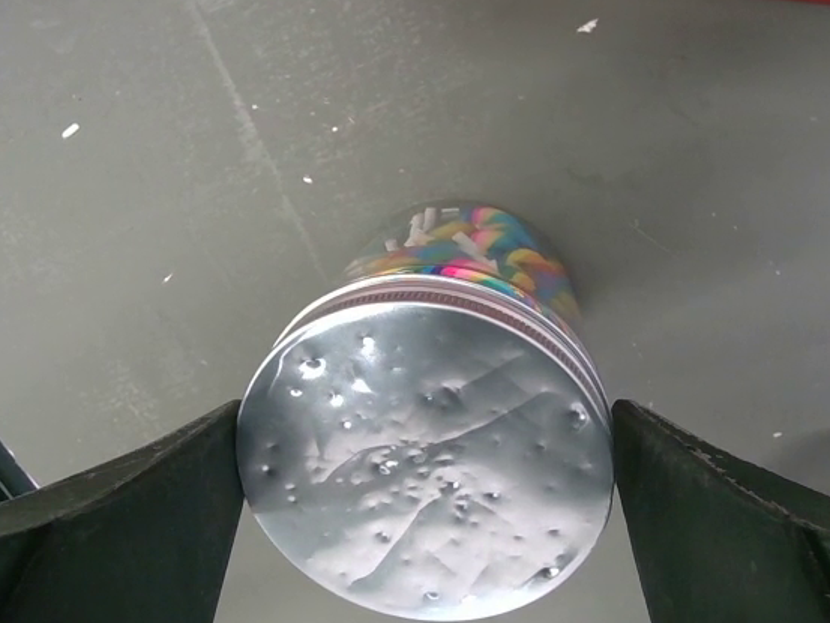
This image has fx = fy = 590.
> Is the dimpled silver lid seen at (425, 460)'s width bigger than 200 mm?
nope
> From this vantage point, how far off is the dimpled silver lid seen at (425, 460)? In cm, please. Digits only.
12.6
